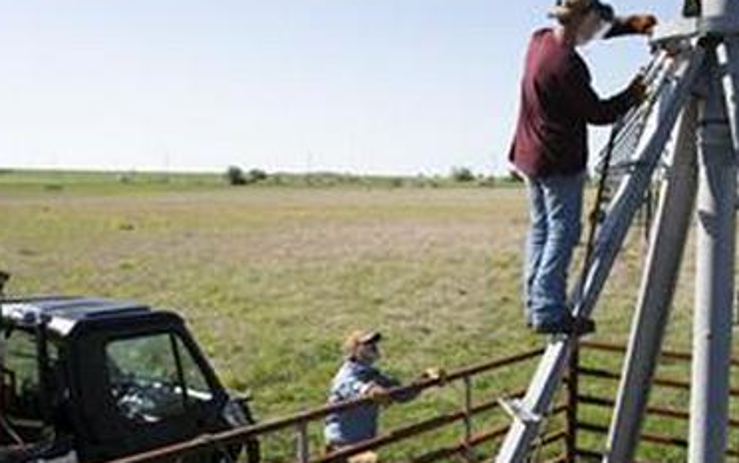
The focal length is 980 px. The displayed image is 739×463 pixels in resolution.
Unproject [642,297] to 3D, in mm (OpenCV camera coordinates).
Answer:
(1681, 404, 6004)

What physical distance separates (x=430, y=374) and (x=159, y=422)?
7.23 feet

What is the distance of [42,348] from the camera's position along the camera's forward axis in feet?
23.4

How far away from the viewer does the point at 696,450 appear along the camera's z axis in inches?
215

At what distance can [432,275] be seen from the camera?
29708 mm

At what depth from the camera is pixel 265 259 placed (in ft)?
118

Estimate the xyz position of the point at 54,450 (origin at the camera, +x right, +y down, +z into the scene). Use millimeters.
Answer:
(-2200, 1528, 6839)

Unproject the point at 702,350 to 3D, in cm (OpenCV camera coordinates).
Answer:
(186, 67, 543)

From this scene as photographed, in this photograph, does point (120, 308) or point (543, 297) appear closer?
point (543, 297)

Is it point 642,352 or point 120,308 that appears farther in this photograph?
point 120,308

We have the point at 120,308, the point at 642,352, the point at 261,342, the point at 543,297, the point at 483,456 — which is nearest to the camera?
the point at 543,297

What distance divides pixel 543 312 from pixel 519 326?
14.9m

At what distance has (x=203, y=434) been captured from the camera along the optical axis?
24.9 feet

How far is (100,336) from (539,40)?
3.81 metres

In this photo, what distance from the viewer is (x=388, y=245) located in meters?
41.5

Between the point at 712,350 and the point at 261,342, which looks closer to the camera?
the point at 712,350

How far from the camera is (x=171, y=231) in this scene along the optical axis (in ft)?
167

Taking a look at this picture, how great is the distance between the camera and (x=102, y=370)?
280 inches

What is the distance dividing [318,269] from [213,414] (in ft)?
81.0

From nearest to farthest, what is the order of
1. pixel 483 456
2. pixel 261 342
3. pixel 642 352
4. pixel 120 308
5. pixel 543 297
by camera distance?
pixel 543 297 → pixel 642 352 → pixel 120 308 → pixel 483 456 → pixel 261 342

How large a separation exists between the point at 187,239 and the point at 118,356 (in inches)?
1531

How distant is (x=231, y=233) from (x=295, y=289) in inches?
913

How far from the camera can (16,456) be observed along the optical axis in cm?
668
